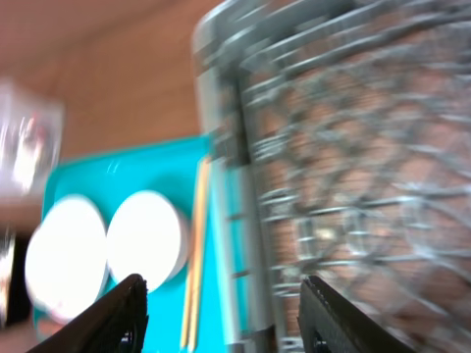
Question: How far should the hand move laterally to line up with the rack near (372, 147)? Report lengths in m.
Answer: 0.151 m right.

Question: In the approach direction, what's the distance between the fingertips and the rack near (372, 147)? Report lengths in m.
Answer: 0.233 m.

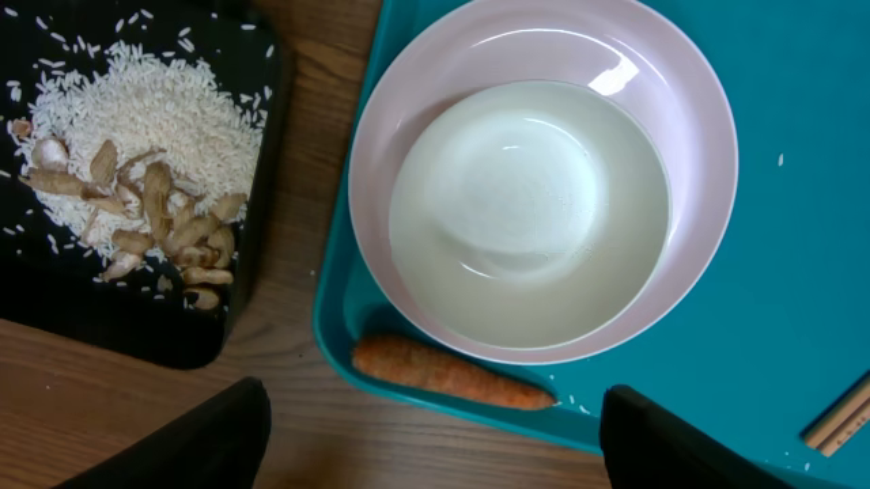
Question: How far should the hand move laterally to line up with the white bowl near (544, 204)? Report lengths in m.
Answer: 0.058 m right.

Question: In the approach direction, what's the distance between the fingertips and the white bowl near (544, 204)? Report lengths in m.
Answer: 0.153 m.

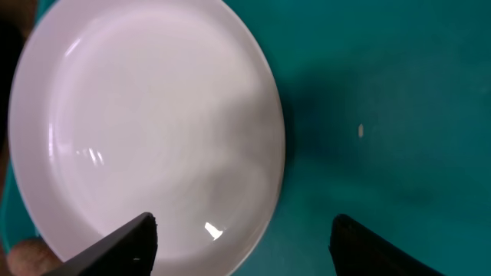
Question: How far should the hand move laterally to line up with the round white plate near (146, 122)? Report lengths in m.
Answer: 0.064 m left.

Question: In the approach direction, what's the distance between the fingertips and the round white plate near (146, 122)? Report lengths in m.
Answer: 0.080 m.

